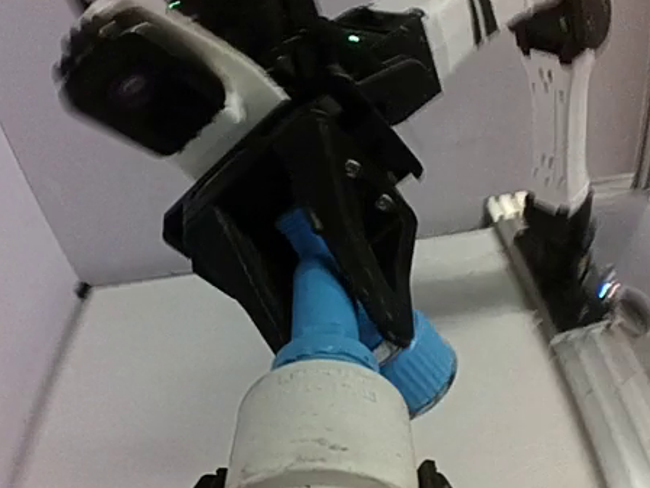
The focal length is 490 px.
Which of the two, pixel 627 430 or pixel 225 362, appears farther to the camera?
pixel 225 362

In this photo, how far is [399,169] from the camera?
0.21 metres

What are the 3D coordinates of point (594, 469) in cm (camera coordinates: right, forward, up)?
(28.4, 43.2, -23.9)

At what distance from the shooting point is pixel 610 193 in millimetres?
766

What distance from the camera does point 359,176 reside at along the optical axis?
0.579 feet

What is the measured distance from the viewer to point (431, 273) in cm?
71.9

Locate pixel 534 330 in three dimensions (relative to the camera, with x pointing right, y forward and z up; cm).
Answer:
(27.4, 60.0, -11.3)

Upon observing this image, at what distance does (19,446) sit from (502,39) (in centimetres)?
91.5

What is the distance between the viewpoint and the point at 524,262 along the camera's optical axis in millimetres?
690

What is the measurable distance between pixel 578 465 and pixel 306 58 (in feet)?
1.56

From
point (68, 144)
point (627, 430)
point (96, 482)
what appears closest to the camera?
point (627, 430)

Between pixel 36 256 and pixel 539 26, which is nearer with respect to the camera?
pixel 539 26

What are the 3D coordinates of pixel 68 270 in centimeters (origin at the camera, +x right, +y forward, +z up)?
(-47.6, 83.5, -5.0)

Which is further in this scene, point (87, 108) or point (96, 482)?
point (96, 482)

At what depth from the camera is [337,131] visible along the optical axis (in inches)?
6.83

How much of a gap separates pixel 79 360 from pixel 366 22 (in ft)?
2.18

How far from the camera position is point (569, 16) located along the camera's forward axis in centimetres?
37.6

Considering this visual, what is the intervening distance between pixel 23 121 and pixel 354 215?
29.08 inches

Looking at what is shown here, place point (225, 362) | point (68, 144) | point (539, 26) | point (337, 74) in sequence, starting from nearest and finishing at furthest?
point (337, 74) < point (539, 26) < point (225, 362) < point (68, 144)

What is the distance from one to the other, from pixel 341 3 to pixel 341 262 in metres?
0.54

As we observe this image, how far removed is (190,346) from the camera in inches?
27.06

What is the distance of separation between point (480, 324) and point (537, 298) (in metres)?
0.09

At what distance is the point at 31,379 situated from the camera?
0.67 meters
